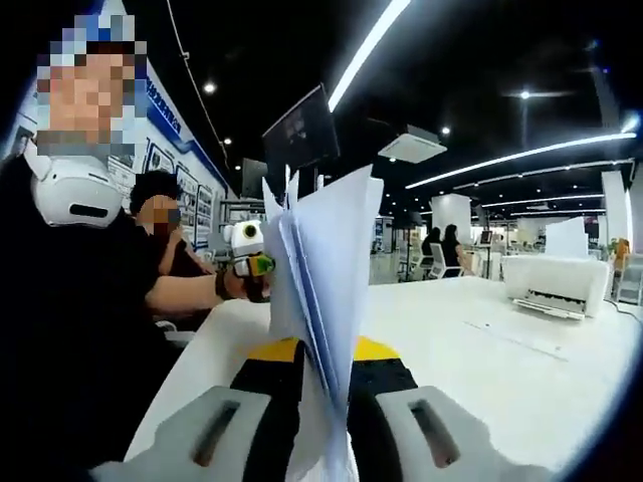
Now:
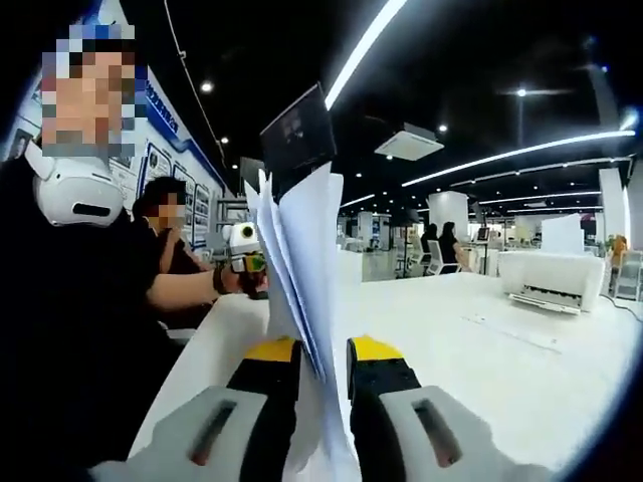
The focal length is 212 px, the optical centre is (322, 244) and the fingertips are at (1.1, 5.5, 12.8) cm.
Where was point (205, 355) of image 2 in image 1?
[205, 357]
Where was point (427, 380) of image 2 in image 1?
[424, 381]
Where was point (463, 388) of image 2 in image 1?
[464, 392]
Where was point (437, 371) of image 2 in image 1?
[437, 374]
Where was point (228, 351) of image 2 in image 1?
[229, 353]
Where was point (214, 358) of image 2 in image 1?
[215, 360]
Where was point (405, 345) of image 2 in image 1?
[404, 348]
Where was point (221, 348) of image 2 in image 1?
[222, 350]
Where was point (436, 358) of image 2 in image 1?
[437, 363]
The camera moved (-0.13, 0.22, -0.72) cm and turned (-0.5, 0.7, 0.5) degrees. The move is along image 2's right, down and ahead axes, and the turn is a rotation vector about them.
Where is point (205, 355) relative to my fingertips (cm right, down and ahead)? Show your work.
Same point in image 1: (205, 357)
Lens distortion: too large to triangulate
Depth by eye ≈ 25.4 cm
Right of the camera ≈ -17.8 cm
Down from the camera ≈ 17.1 cm
From the fingertips = (right, down, depth) - fingertips = (-17.8, 17.1, 25.4) - (1.1, 5.5, 12.8) = (-18.9, 11.6, 12.6) cm
Between the fingers? no
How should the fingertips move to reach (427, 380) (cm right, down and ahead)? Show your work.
Same point in image 1: (424, 381)
Lens distortion: too large to triangulate
Depth by eye ≈ 20.8 cm
Right of the camera ≈ 13.6 cm
Down from the camera ≈ 17.7 cm
From the fingertips = (right, down, depth) - fingertips = (13.6, 17.7, 20.8) - (1.1, 5.5, 12.8) = (12.5, 12.2, 8.0) cm
Between the fingers? no
